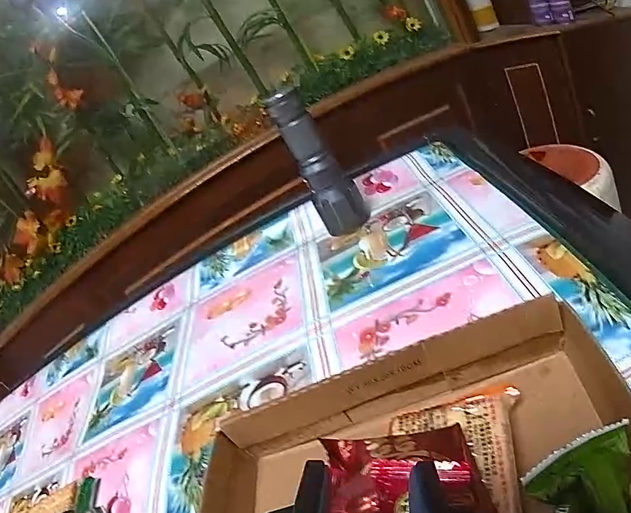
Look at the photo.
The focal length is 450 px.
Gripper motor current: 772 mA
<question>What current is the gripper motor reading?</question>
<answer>The gripper motor current reads 772 mA.</answer>
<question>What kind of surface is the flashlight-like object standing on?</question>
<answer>It is on a table with a colorful cover printed with pictures of fruit, drinks and flowers.</answer>
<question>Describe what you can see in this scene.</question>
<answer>A dark gray object that looks like a flashlight stands on a table with a bright, patterned cover. In front of it is an open cardboard box holding shiny packets, including a red one and a green one. Behind the table are dark wood panels and a wall decorated with green stalks, leaves and orange and yellow flowers.</answer>
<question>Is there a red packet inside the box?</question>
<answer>Yes, there is.</answer>
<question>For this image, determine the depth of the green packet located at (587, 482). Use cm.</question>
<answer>12.4</answer>
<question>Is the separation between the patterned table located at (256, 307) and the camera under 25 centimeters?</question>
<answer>No.</answer>
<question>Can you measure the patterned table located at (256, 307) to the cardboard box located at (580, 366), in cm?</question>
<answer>29.2</answer>
